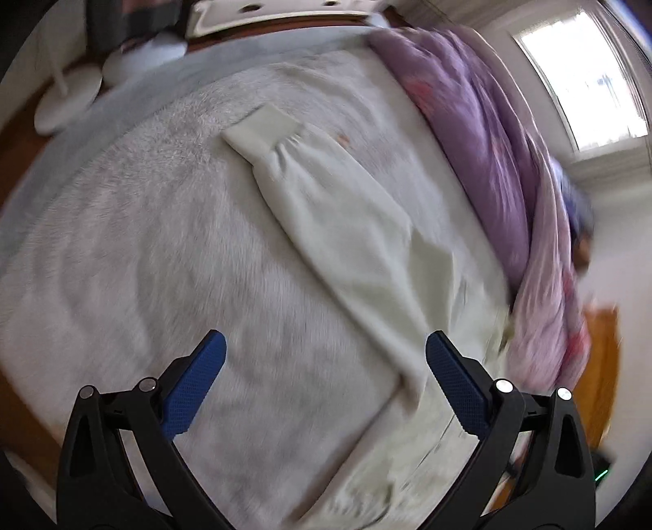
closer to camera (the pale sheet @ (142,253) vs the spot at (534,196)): pale sheet @ (142,253)
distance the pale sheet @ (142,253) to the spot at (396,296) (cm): 34.6
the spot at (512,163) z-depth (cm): 55.0
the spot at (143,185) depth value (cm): 21.1
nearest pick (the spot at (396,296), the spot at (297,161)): spot at (297,161)
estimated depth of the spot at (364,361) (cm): 33.5
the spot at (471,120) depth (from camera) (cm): 44.8
